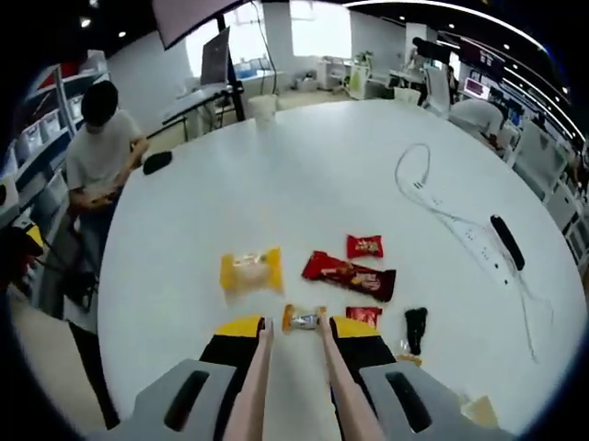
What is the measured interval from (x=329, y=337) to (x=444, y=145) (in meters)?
0.579

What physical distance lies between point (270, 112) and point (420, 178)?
39.3 centimetres

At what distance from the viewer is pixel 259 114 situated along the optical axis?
444 mm

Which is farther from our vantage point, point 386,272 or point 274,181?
point 274,181

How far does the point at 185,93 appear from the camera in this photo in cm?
169.6

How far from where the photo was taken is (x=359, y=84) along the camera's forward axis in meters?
2.775

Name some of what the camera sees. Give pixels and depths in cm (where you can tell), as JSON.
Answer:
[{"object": "long dark-red packet", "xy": [349, 276], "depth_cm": 18.8}, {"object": "white cup", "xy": [262, 107], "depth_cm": 42.9}, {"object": "white cable", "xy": [432, 209]}, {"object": "yellow packet", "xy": [250, 270], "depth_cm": 19.6}, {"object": "small orange-wrapped snack", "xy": [304, 319], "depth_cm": 17.5}, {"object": "white round table", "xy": [304, 175], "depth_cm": 31.6}]

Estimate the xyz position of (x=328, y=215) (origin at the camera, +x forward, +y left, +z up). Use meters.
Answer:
(0.258, -0.041, 0.016)

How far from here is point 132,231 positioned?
27.0cm

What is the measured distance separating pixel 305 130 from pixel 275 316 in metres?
0.424

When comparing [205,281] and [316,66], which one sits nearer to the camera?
[205,281]

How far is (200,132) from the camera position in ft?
5.144

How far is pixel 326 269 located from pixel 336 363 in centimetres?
13.5

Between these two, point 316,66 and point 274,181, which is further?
point 316,66

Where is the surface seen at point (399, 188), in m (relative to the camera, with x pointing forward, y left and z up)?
(0.284, -0.168, 0.064)

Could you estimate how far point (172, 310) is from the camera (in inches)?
7.19

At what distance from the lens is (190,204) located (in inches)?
11.70

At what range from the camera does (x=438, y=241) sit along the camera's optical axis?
8.51 inches
